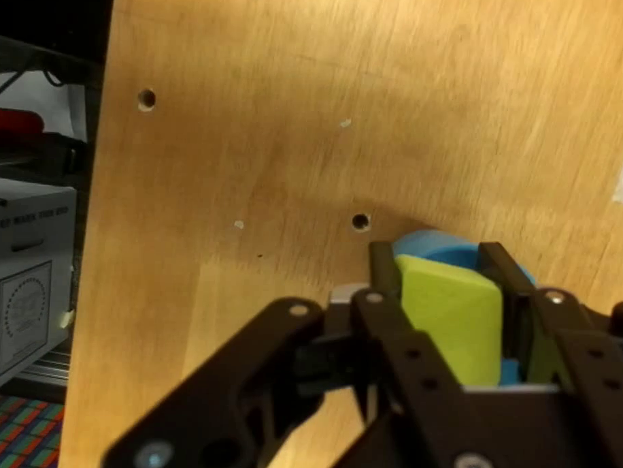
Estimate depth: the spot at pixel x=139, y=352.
around 304 millimetres
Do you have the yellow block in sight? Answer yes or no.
yes
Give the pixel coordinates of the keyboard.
not found
